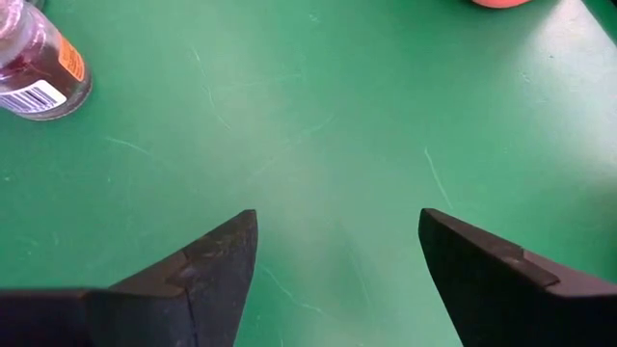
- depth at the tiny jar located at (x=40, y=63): 0.126 m
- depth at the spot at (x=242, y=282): 0.089 m
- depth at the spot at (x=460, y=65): 0.205 m
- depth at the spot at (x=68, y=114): 0.160 m
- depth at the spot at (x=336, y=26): 0.198 m
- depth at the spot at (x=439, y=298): 0.162 m
